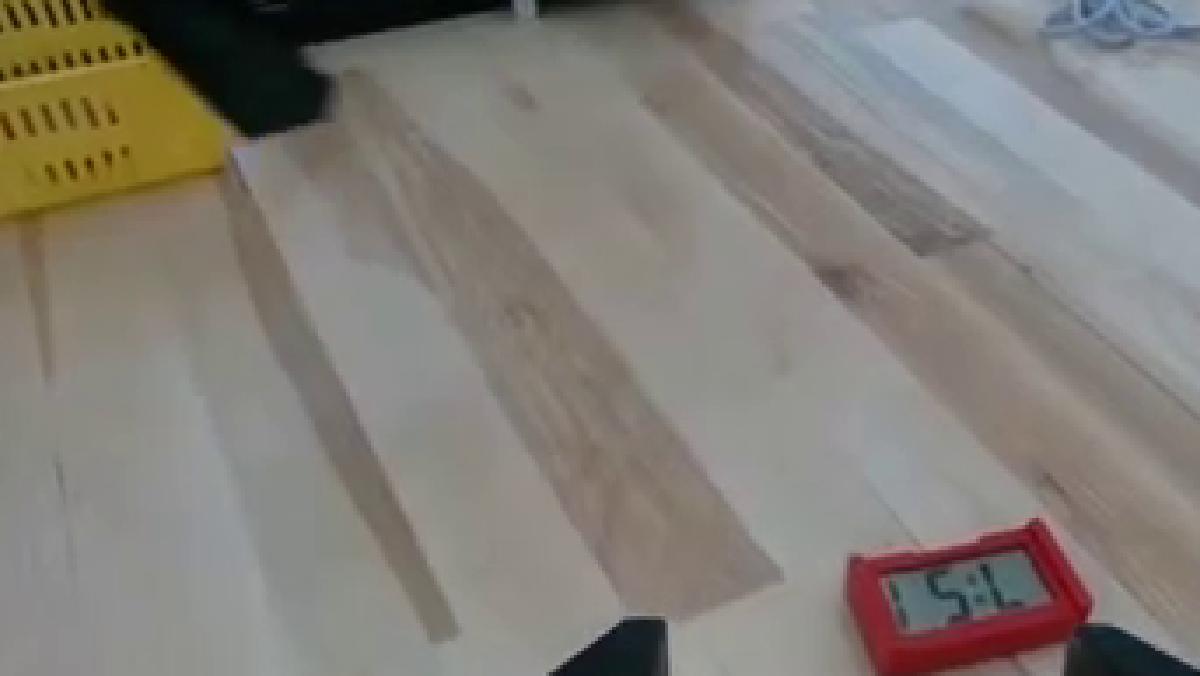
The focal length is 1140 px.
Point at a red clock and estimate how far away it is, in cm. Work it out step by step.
Pixel: (967, 604)
Opposite edges: (856, 623), (1075, 577)
Size in pixels = √((1075 - 856)² + (623 - 577)²) = 224 px
Physical size ≈ 6.3 cm
Distance = focal length × physical size / size in pixels = 1140 × 6.3 / 224 = 32.1 cm
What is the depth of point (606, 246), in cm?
44.7
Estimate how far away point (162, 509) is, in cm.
34.2
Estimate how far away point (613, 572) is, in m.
0.332
